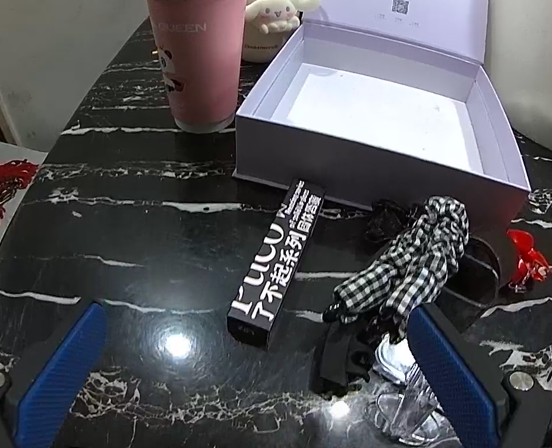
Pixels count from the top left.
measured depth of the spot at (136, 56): 43.3 centimetres
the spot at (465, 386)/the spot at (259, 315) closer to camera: the spot at (465, 386)
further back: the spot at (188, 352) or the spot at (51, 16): the spot at (51, 16)
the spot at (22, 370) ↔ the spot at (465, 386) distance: 10.7 centimetres
